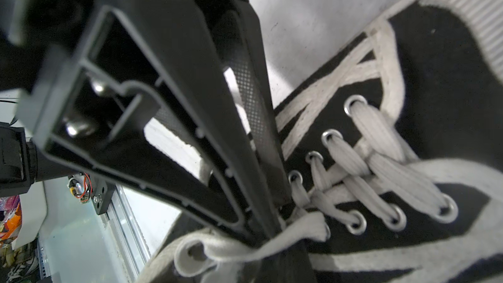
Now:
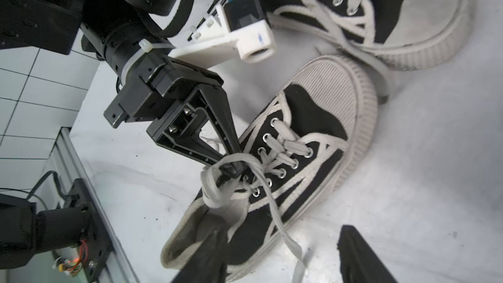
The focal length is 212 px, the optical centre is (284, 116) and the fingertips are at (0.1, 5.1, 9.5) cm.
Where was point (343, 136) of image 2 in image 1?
out of view
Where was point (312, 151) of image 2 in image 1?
[457, 211]
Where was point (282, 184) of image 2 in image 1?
[351, 252]
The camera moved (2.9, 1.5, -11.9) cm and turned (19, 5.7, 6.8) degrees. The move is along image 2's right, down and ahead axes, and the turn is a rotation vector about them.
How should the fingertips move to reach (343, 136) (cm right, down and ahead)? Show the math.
Same point in image 1: out of view, so can't triangulate
Estimated depth ≈ 17.4 cm
Right of the camera = (x - centre x) × depth / focal length = (343 - 284) × 17.4 / 212 = 4.8 cm
Down from the camera = (y - centre y) × depth / focal length = (136 - 116) × 17.4 / 212 = 1.6 cm
From the fingertips = (right, down, depth) - fingertips = (4.8, 1.6, 17.4) - (0.1, 5.1, 9.5) = (4.7, -3.5, 7.9) cm
Would closing now pinch that exact spot? no
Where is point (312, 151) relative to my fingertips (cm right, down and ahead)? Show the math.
Same point in image 1: (457, 211)
Lens distortion: small
With the camera's turn undone = (457, 211) rotated by (-19, -5.7, -6.8) degrees = (471, 275)
Parallax in x = 471 - 312 = 159 px
Pixels from centre = 471 - 284 = 187 px
Depth = (focal length × move right - pixels from centre × move ahead) / parallax = (212 × 2.9 - 187 × (-11.9)) / 159 = (614.8 - (-2225.3)) / 159 = 2840.1 / 159 = 17.9 cm
Right of the camera ≈ 2.4 cm
Down from the camera ≈ 2.8 cm
From the fingertips = (right, down, depth) - fingertips = (2.4, 2.8, 17.9) - (0.1, 5.1, 9.5) = (2.3, -2.3, 8.4) cm
Would closing now pinch that exact spot? no
